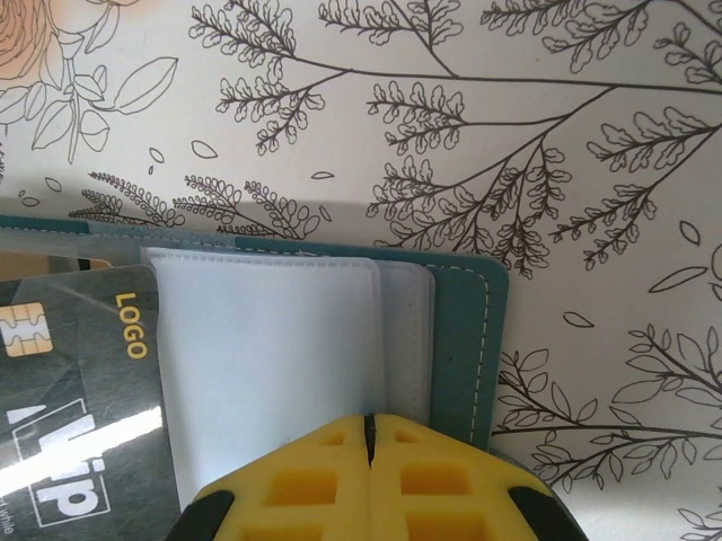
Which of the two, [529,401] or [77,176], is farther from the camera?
[77,176]

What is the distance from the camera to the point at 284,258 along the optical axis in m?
0.090

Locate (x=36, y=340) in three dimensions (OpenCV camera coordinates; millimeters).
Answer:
(-67, 14, 89)

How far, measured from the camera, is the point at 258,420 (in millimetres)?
98

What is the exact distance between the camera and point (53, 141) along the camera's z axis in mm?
112

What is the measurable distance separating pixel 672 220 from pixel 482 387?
0.152ft

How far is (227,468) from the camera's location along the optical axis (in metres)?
0.103

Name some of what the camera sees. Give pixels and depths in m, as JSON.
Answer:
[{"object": "dark grey card", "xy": [79, 384], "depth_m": 0.093}]

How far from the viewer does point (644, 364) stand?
82mm

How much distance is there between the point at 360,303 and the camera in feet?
0.285

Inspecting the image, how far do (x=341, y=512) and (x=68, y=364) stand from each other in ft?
0.225

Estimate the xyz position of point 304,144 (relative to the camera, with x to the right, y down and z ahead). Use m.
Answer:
(-0.013, -0.026, 0.093)

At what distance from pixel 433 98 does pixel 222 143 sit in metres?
0.047

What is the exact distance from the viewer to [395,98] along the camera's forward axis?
8.5cm

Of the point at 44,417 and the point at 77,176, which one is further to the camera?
the point at 77,176

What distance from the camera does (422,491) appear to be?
0.073 m

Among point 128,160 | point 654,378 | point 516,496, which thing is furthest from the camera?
point 128,160

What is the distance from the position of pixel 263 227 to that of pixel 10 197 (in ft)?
0.256
